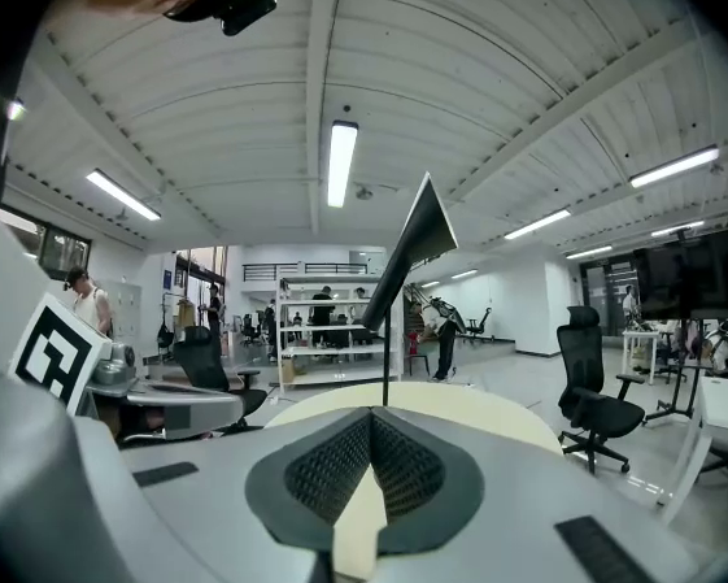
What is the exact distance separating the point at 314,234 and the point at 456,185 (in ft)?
8.35

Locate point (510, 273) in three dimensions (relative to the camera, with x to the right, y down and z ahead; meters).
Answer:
(4.002, -0.562, 4.620)

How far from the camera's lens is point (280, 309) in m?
3.11

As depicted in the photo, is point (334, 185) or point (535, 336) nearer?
point (334, 185)

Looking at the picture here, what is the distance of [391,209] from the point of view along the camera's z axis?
326.0 cm

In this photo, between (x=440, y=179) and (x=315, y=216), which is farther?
(x=315, y=216)

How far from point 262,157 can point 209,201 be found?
138.7 centimetres

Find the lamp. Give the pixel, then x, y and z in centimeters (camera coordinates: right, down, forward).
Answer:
(413, 249), at (8.4, -7.2, 33.0)

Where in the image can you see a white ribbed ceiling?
[508, 111]

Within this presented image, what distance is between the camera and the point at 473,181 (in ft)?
7.21

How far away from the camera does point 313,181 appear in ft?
7.03

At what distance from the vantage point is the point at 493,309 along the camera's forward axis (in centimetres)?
506.8

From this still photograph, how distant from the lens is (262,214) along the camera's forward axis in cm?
316.2

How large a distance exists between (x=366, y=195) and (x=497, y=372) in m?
3.98

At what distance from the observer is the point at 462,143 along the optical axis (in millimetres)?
1741

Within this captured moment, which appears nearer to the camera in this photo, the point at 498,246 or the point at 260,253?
the point at 498,246

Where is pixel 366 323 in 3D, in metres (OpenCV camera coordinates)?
(0.005, 0.064, 0.382)

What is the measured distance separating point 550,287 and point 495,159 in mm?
3922

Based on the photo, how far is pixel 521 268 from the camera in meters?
4.35
